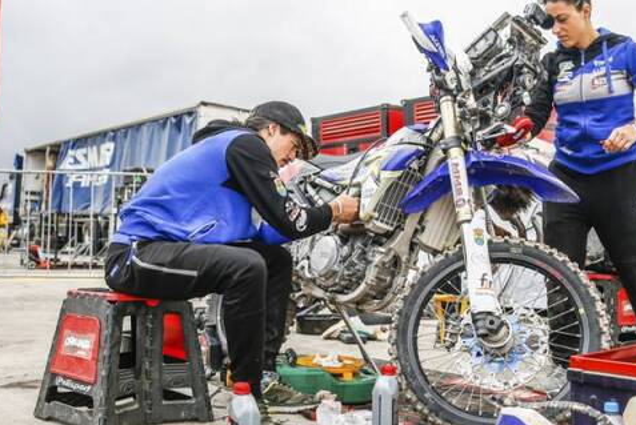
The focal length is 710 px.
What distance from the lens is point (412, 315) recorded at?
2766mm

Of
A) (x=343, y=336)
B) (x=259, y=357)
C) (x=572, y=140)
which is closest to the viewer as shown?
(x=259, y=357)

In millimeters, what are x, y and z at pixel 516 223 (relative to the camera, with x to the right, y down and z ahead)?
(992, 53, 3478)

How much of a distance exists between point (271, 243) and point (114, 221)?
7943 millimetres

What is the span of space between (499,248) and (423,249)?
0.46 m

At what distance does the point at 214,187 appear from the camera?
302 centimetres

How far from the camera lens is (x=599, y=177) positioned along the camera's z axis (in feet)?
10.6

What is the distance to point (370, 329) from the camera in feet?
21.5

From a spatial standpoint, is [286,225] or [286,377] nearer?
[286,225]

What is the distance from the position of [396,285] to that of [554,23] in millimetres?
1465

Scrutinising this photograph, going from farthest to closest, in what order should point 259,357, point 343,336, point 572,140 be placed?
point 343,336, point 572,140, point 259,357

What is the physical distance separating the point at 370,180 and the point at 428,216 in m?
0.31

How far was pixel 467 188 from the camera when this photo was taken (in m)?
2.82

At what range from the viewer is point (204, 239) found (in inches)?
118

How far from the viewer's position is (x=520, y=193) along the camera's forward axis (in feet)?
10.8

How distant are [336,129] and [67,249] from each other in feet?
21.3

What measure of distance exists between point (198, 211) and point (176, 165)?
0.21m

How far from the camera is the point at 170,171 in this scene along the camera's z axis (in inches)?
119

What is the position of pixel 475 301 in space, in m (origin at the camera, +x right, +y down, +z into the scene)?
(0.59, 0.33, 2.63)

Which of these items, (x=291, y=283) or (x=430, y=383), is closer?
(x=430, y=383)

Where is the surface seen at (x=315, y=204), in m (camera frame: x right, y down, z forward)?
(-0.01, -0.04, 3.61)

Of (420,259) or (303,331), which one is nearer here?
(420,259)

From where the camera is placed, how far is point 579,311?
269cm
